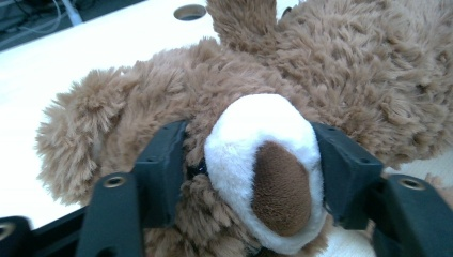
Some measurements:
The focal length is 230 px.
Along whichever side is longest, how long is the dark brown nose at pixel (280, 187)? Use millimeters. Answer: 29 millimeters.
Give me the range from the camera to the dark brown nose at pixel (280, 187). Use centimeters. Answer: 7.8 centimeters.
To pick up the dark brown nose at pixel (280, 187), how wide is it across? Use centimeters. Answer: 1.9 centimeters.
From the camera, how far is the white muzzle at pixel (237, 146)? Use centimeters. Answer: 9.2 centimeters.
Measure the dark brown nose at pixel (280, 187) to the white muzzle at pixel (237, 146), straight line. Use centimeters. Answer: 2.4 centimeters.
